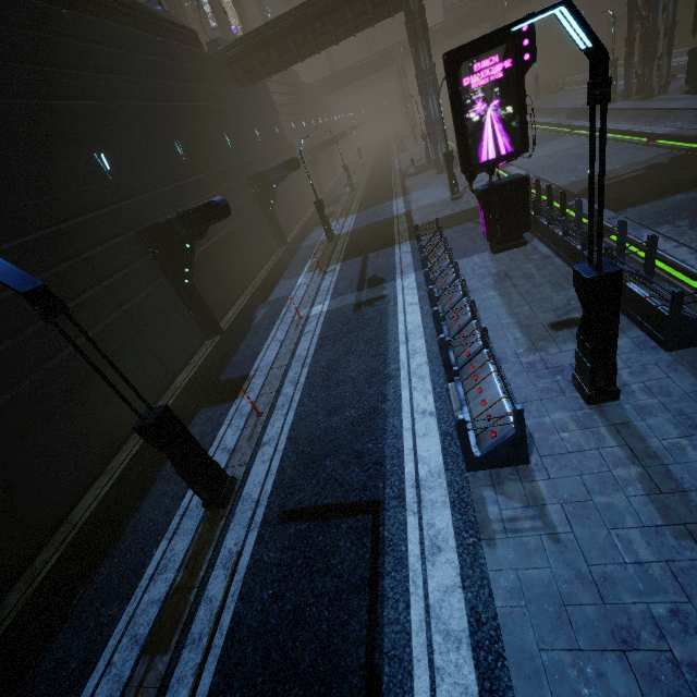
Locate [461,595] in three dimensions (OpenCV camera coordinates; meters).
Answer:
(1.48, 3.24, 4.57)

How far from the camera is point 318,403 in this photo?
8.91m

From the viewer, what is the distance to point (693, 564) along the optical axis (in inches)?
159

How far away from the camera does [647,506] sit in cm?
465

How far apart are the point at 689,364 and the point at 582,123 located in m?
28.1

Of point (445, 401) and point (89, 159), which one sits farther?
point (89, 159)

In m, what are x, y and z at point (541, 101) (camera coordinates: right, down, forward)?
(22.12, -28.22, 39.88)

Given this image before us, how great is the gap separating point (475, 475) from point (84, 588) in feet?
25.4

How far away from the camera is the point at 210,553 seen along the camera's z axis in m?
6.38

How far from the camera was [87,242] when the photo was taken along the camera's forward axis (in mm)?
10867

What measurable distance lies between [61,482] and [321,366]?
726 cm

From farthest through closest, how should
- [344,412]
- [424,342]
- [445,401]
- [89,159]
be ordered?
[89,159]
[424,342]
[344,412]
[445,401]

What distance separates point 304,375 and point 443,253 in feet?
19.0

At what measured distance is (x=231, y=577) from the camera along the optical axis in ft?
19.3

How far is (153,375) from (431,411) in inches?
393

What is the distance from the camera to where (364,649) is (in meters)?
4.46

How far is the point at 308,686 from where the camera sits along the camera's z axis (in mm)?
4352

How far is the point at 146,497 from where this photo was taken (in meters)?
8.29

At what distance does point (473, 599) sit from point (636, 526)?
2.32m

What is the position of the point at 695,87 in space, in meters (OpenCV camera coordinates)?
(20.11, -15.12, 20.20)

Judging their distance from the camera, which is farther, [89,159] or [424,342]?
[89,159]

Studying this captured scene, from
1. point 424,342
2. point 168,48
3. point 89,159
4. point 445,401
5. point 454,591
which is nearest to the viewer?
point 454,591

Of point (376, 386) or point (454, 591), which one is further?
point (376, 386)
